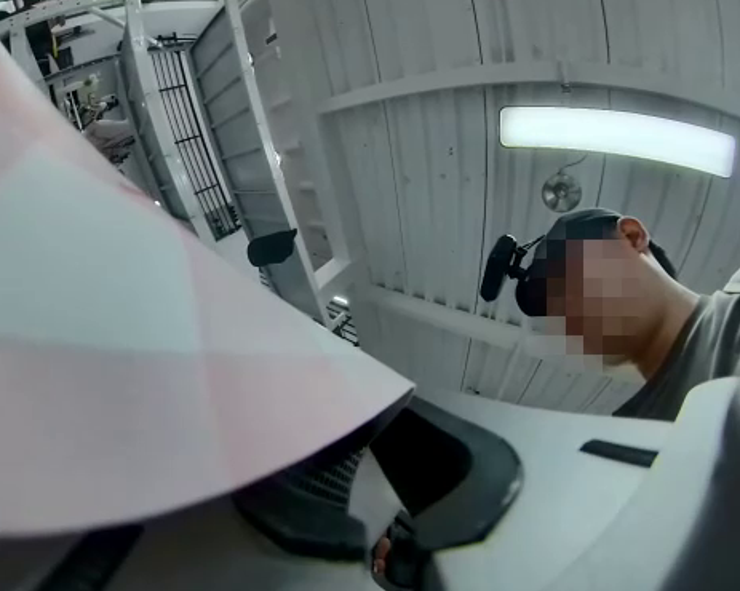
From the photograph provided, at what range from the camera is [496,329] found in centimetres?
204.5

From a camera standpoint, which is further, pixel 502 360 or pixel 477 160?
pixel 502 360

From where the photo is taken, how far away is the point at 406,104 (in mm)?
1347

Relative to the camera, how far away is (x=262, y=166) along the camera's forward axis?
3.349 ft

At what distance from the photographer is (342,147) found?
185.4 centimetres

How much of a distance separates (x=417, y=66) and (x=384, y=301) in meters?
2.118

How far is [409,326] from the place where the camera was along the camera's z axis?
2759mm

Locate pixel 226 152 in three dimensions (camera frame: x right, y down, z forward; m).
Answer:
(-0.865, -0.831, 1.137)

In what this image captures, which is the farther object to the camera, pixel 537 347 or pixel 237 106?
pixel 537 347

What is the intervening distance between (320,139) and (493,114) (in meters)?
1.298

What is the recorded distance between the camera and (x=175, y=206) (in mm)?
978

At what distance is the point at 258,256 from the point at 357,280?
1542 mm

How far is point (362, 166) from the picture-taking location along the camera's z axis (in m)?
1.883

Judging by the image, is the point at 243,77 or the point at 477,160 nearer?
the point at 243,77

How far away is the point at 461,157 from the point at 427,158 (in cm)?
25.0

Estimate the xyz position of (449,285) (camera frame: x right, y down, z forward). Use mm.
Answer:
(729, -84, 2161)

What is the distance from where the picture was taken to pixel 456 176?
1.523 metres

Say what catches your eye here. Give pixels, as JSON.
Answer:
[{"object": "cloth", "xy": [87, 321]}, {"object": "ceiling strip light", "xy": [616, 141]}]
